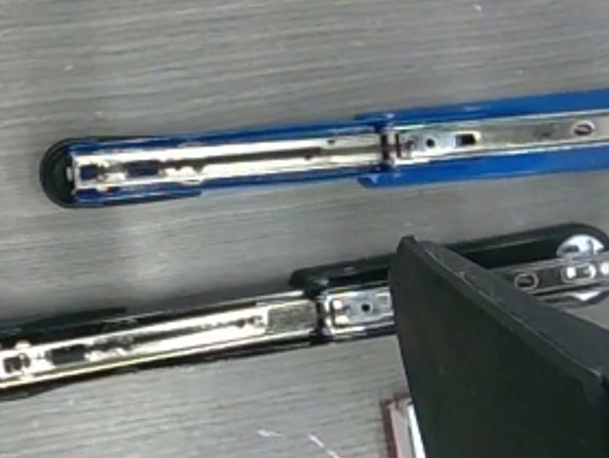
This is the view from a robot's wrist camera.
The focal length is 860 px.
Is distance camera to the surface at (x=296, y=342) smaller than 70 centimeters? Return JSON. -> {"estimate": true}
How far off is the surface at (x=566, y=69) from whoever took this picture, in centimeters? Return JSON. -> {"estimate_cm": 41.8}
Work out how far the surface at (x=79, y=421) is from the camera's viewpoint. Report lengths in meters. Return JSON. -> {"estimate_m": 0.346}
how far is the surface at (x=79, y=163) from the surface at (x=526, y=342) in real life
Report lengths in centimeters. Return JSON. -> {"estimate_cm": 24.1}
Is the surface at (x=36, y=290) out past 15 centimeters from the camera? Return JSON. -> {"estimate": true}
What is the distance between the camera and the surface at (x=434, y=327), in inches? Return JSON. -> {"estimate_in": 5.2}
